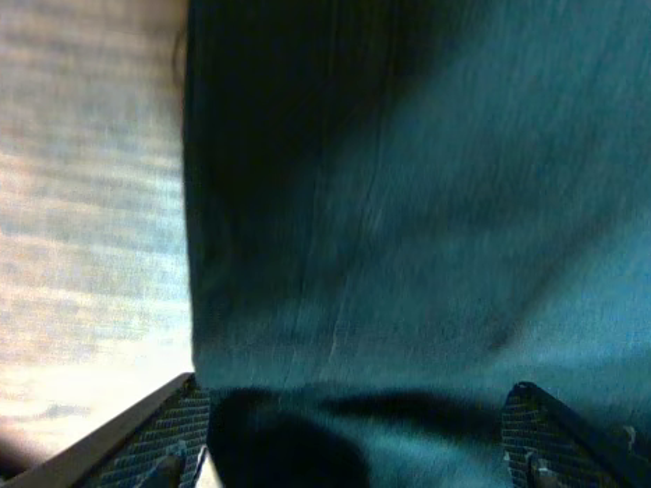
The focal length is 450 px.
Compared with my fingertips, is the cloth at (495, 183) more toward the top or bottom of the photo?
top
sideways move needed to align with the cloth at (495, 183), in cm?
2.8 cm right
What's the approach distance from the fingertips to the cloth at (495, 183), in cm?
1.6 cm
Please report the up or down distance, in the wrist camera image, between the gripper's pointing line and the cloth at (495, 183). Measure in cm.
4.2 cm up
